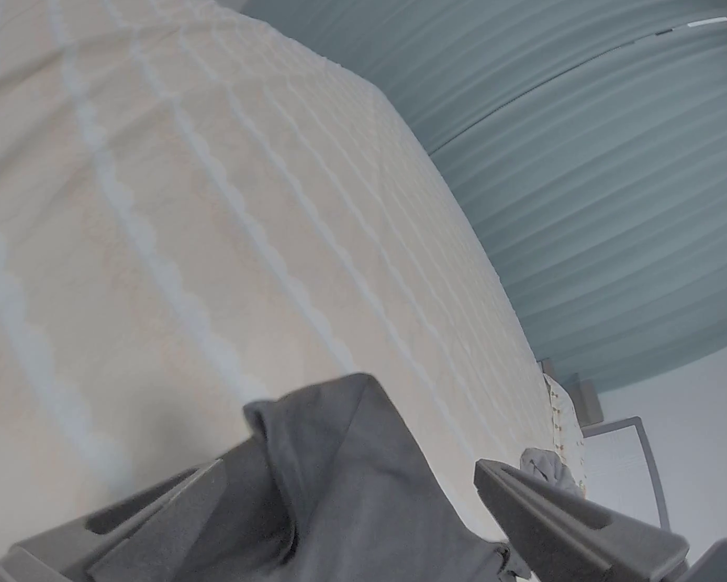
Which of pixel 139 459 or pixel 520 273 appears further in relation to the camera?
pixel 520 273

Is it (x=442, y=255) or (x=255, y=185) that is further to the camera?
(x=442, y=255)

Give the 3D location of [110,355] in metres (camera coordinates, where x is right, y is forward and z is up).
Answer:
(-0.113, 0.089, -0.025)

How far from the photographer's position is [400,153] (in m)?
0.663

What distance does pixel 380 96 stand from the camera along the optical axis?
914 mm

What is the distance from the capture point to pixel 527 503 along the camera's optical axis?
0.053m

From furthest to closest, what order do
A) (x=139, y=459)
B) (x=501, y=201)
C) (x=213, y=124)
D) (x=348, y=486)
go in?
(x=501, y=201)
(x=213, y=124)
(x=348, y=486)
(x=139, y=459)

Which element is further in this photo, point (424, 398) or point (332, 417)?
point (424, 398)

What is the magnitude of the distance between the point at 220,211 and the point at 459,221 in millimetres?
831

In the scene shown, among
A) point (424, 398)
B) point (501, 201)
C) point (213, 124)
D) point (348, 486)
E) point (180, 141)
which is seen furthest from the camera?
point (501, 201)

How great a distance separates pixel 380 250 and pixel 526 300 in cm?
135.3

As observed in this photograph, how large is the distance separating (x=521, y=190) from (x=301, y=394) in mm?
1419

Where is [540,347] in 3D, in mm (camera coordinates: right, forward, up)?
(1063, 1435, -304)

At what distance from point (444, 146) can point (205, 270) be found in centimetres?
140.8

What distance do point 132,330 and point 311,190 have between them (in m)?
0.210

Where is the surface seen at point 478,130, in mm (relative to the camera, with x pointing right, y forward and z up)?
(544, 1167, 770)

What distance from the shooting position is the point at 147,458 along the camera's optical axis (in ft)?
0.268

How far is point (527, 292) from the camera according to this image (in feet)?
4.403

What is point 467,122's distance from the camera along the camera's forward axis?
1.172 meters

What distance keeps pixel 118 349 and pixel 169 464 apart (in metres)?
0.058

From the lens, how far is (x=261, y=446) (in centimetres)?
12.0

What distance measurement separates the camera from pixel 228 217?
17.5 cm

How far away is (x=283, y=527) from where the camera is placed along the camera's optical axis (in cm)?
10.4
